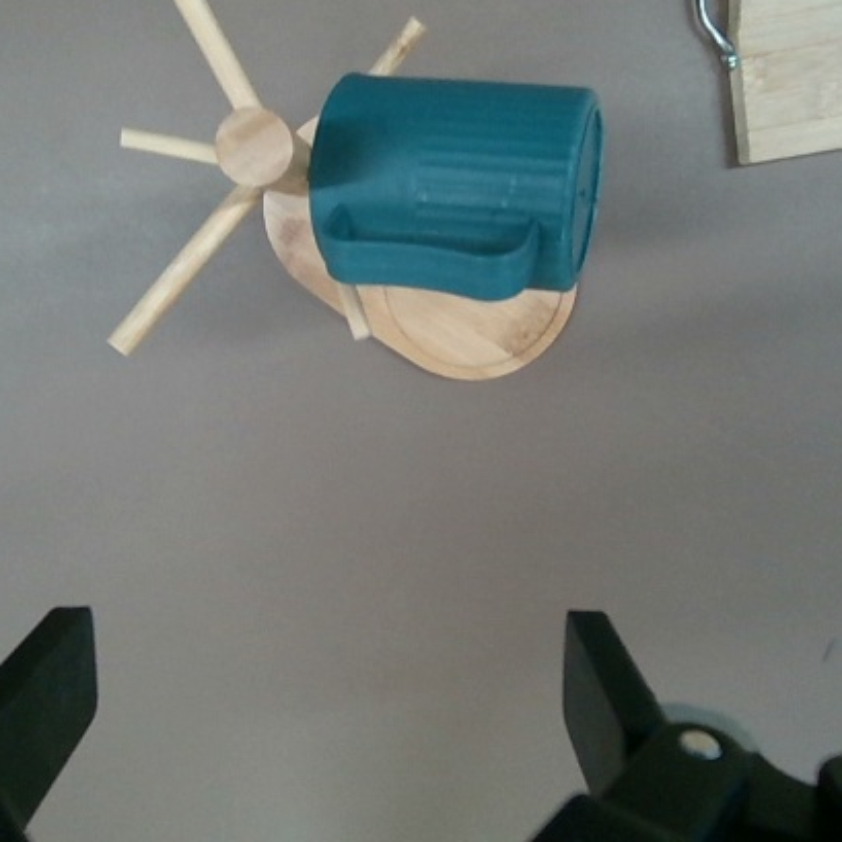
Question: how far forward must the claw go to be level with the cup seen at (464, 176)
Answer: Around 0.126 metres to go.

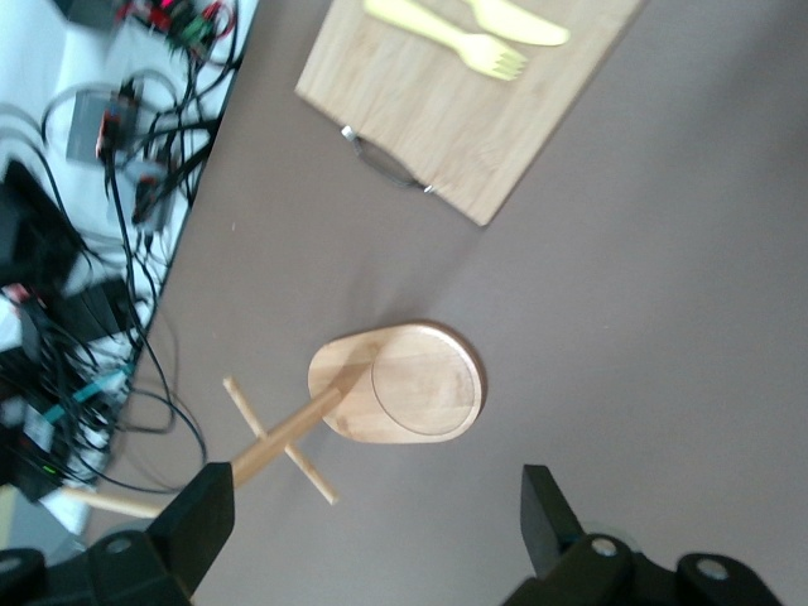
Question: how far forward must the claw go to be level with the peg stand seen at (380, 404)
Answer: Around 0.394 metres to go.

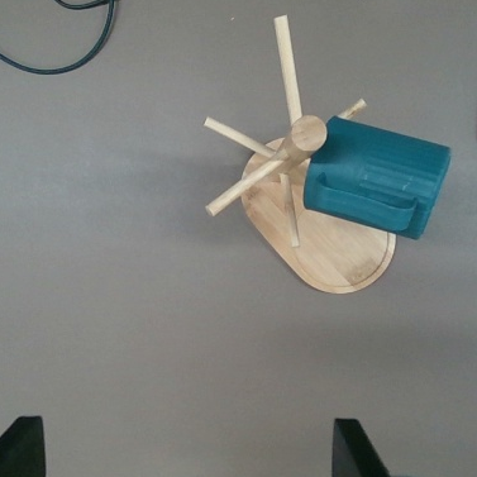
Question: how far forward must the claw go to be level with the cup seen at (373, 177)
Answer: Around 0.217 metres to go.

